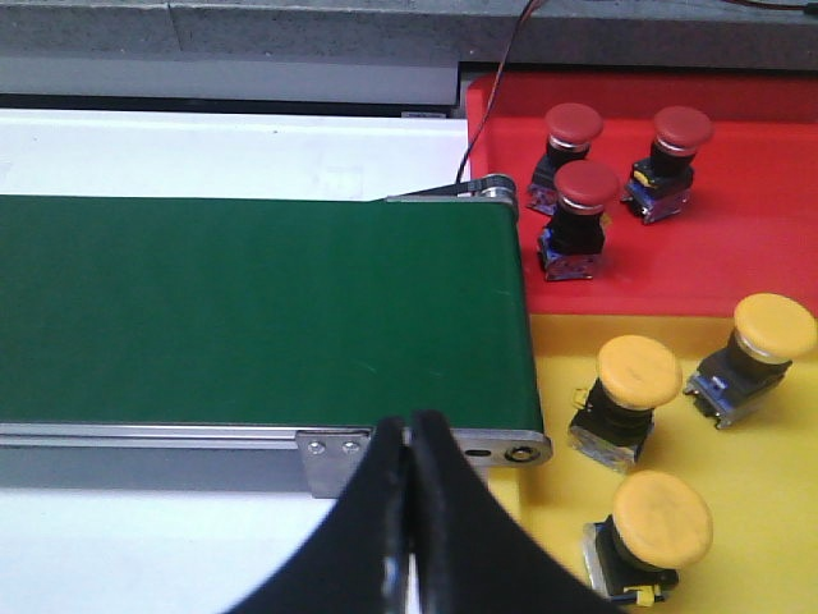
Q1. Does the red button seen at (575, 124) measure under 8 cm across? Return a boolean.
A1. true

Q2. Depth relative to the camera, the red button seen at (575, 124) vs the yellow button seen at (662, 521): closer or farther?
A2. farther

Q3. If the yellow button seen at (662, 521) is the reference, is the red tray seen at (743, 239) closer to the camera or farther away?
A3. farther

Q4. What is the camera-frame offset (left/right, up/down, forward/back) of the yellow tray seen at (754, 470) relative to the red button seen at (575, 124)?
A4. right 7.6 cm; down 20.4 cm; back 7.2 cm

